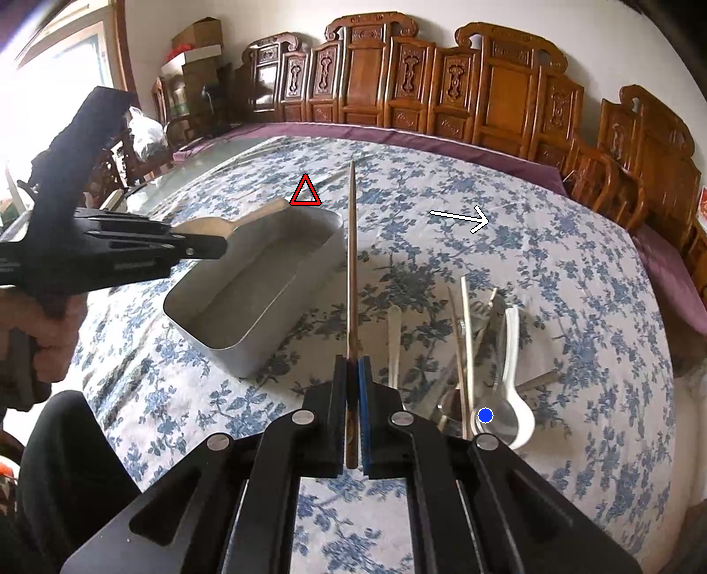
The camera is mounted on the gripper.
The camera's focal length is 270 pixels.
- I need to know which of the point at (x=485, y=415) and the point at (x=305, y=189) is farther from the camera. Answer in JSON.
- {"estimate": "point at (x=305, y=189)"}
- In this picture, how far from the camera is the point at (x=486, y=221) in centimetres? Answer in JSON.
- {"estimate_cm": 38.5}
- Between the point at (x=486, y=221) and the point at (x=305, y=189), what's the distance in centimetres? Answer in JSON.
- {"estimate_cm": 31.9}
